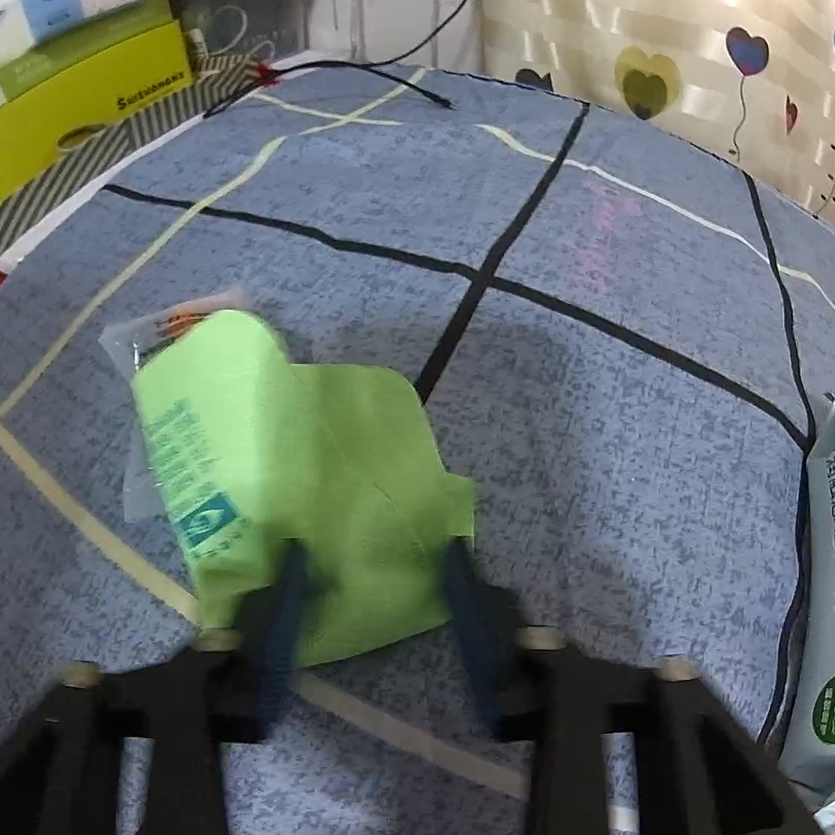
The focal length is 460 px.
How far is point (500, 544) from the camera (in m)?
0.128
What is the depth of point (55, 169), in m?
0.252
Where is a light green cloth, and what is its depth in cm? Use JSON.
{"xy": [267, 452], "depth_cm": 11.8}
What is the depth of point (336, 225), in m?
0.206
